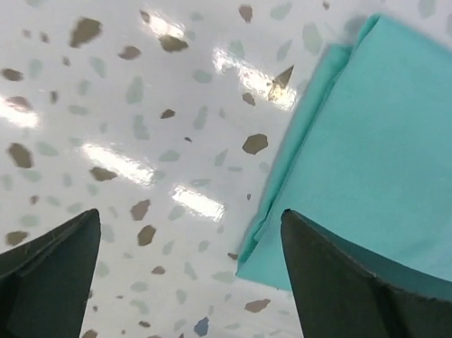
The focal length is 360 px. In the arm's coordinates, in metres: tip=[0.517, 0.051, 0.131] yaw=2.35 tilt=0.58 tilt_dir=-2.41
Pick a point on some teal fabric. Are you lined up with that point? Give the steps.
Teal fabric: pixel (375, 162)
Going straight down, the gripper lands at: (186, 151)
Error right in the picture ≈ 0.132 m
Error up in the picture ≈ -0.003 m
Picture right, in the arm's axes = (cos(yaw), sin(yaw)) = (cos(2.35), sin(2.35)) = (-0.703, 0.711)
Picture up, in the arm's axes = (-sin(yaw), cos(yaw)) = (-0.711, -0.703)
Move = error right · picture right + error up · picture up = 0.132 · (-0.703, 0.711) + (-0.003) · (-0.711, -0.703) = (-0.091, 0.096) m
New position = tip + move = (0.517, 0.051) + (-0.091, 0.096) = (0.426, 0.147) m
Length of the move = √((-0.091)² + 0.096²) = 0.132 m
Lined up (within 0.02 m)? 0.132 ≥ 0.02, so no
